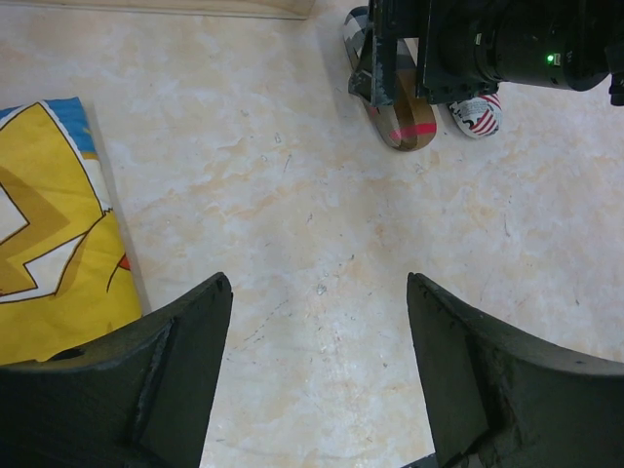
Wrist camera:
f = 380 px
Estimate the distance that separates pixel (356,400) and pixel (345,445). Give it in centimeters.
3.6 cm

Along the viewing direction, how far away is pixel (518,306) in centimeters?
40.7 cm

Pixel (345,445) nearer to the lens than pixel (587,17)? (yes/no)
No

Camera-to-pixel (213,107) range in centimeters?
34.3 cm

